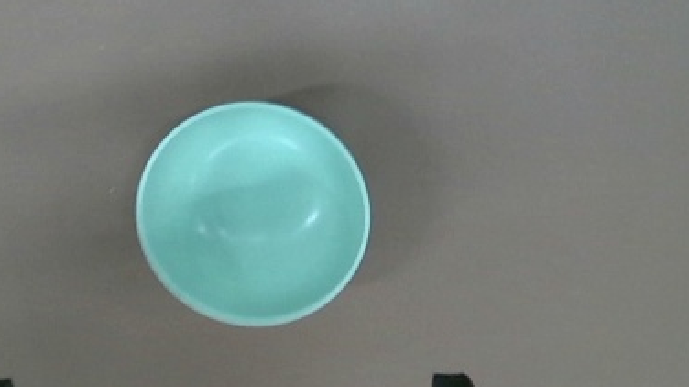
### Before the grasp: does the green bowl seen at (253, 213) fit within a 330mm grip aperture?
Yes

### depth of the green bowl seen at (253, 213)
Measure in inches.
17.8in

